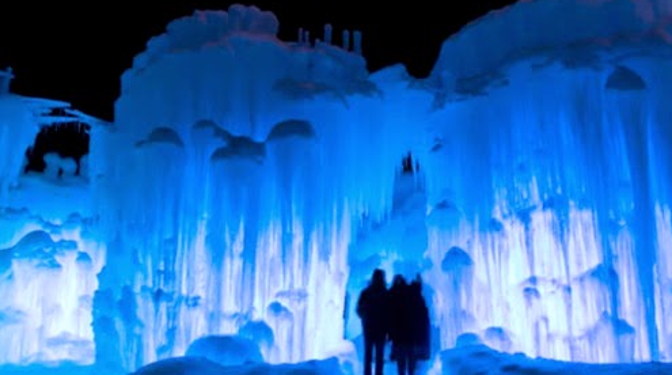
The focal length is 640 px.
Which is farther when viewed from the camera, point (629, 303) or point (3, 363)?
point (3, 363)

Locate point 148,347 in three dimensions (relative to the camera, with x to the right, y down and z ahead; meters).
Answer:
(-3.05, 2.60, 10.43)

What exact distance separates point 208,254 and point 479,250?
4.82 metres

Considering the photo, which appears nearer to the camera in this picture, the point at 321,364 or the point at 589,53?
the point at 321,364

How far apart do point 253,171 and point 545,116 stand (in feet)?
15.7

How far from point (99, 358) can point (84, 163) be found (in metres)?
9.27

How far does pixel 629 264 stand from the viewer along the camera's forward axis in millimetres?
9241

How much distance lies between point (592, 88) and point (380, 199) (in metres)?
4.77

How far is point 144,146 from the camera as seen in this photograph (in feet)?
35.3

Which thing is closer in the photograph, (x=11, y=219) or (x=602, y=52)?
(x=602, y=52)

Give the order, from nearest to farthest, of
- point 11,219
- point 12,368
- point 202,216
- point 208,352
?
point 208,352
point 202,216
point 12,368
point 11,219

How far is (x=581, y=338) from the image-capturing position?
373 inches

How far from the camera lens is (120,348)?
1074 cm

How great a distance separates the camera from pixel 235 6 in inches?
455

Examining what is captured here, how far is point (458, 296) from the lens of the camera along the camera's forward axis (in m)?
11.9

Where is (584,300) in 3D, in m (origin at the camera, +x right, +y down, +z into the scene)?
(3.81, 1.74, 9.53)

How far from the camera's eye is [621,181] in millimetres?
9519

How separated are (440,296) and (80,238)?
33.1 ft

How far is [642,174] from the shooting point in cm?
922

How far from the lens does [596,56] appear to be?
935 centimetres

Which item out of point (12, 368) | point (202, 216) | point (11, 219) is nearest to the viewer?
point (202, 216)

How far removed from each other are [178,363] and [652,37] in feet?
26.1

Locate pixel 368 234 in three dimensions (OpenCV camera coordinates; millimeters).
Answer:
(822, 1179, 15905)
